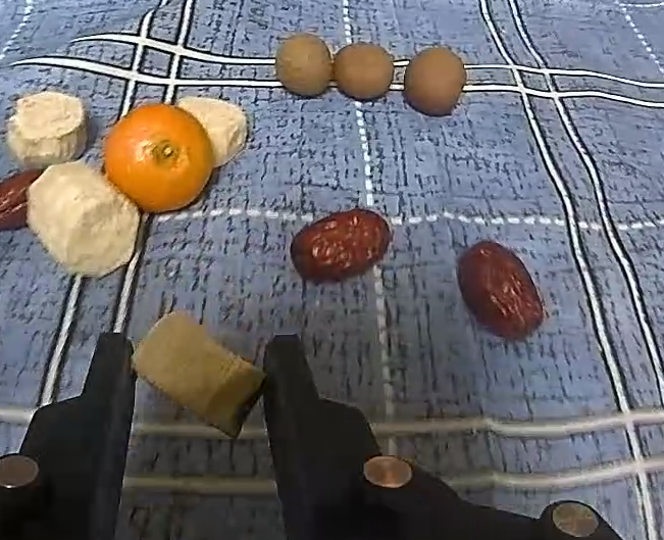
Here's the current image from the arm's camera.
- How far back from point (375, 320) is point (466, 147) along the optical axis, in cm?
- About 4.3 centimeters.
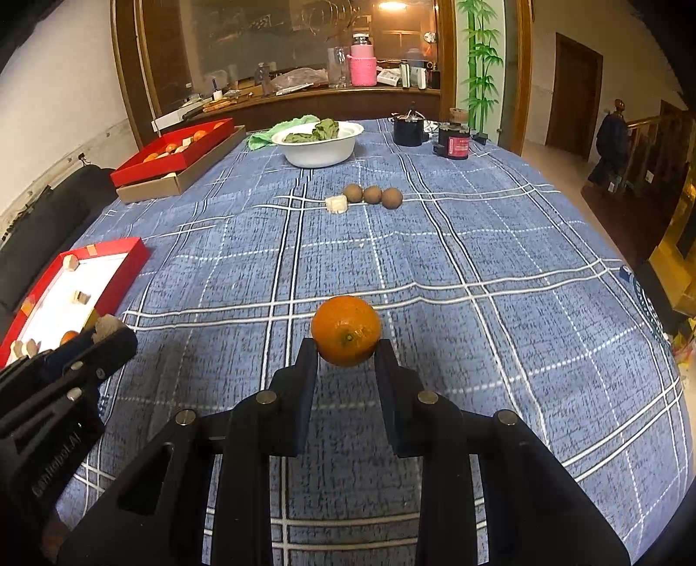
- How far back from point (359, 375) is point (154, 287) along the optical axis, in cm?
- About 6.2 centimeters.
